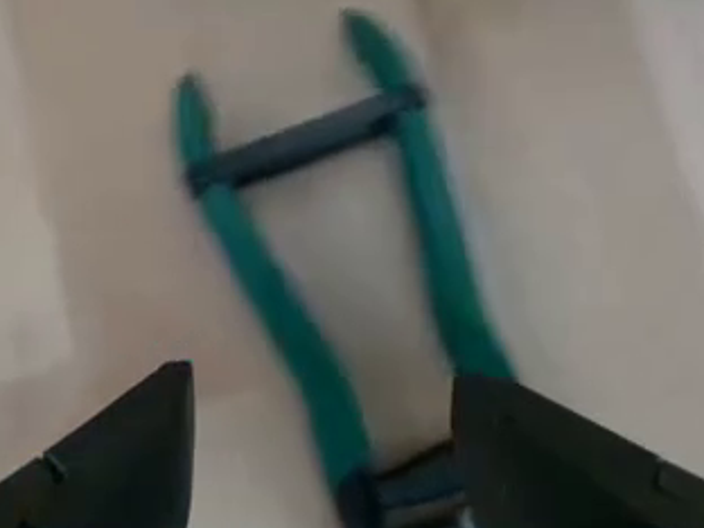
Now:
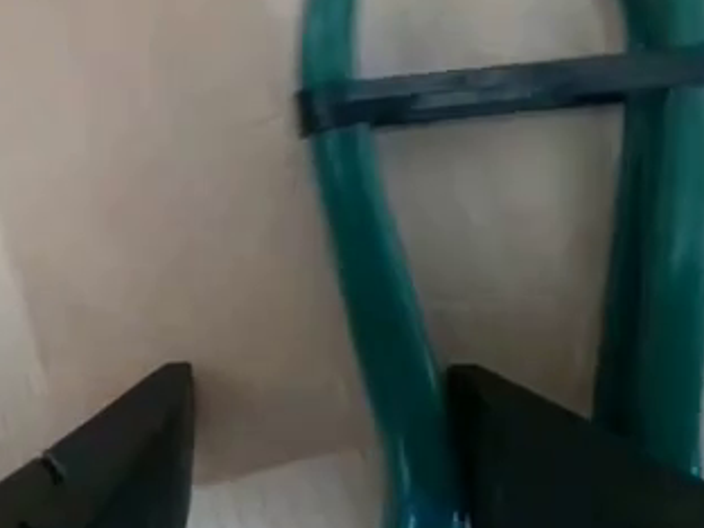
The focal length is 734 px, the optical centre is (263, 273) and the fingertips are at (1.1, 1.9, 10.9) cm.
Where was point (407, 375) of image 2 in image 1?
[298, 338]
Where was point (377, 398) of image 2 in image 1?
[284, 348]
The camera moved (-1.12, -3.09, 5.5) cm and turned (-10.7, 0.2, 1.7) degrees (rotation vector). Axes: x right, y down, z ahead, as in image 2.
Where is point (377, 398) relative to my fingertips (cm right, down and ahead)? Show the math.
Same point in image 1: (284, 348)
Lens distortion: small
Corrected for the turn = (284, 348) rotated by (10.7, -0.2, -1.7) degrees = (282, 210)
Disparity in y = 210 − 398 = -188 px
Pixels from centre = 210 − 273 = -63 px
Depth = (focal length × move down − pixels from centre × move ahead) ÷ disparity = (734 × (-3.09) − (-63) × 5.5) ÷ (-188) = (-2268.06 − (-346.5)) ÷ (-188) = -1921.56 ÷ (-188) = 10.2 cm
Right of the camera = (x − centre x) × depth ÷ focal length = (377 − 263) × 10.2 ÷ 734 = 1.6 cm
Down from the camera = (y − centre y) × depth ÷ focal length = (398 − 273) × 10.2 ÷ 734 = 1.7 cm
From the fingertips = (right, down, depth) − fingertips = (1.6, 1.7, 10.2) − (1.1, 1.9, 10.9) = (0.5, -0.2, -0.7) cm
Is that point where the fingertips would close? yes
